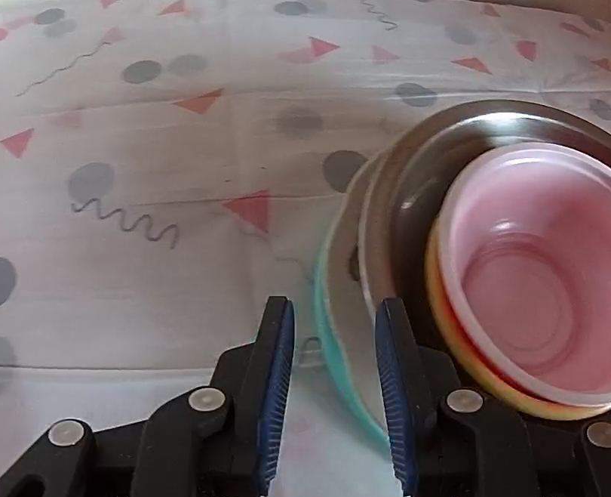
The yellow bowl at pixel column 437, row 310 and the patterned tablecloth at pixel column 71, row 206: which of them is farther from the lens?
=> The patterned tablecloth
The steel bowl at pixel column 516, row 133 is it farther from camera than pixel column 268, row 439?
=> Yes
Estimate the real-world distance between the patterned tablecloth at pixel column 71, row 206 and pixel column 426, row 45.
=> Approximately 30.4 cm
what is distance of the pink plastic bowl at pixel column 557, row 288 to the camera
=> Approximately 20.3 cm
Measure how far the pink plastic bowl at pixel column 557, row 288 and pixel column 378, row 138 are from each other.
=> Approximately 14.9 cm
